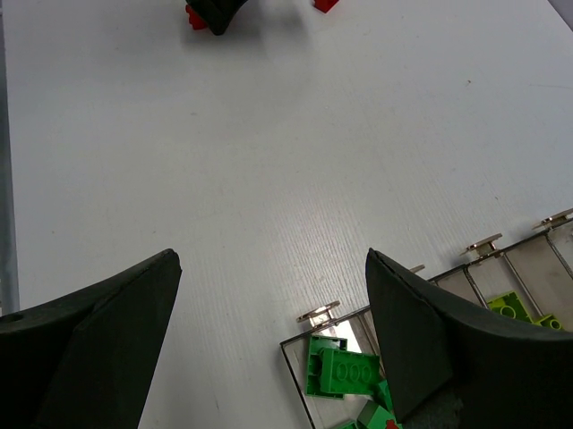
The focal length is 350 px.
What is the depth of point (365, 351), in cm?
31.3
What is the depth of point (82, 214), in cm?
35.7
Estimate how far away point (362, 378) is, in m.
0.282
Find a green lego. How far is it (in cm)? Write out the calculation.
Pixel: (351, 373)
Opposite edges: (348, 393), (350, 352)
Size in the image = √((350 - 348)² + (393 - 352)²) = 41 px
Actual size ≈ 3.2 cm
Distance = focal length · actual size / size in the image = 350 · 3.2 / 41 = 27.3 cm
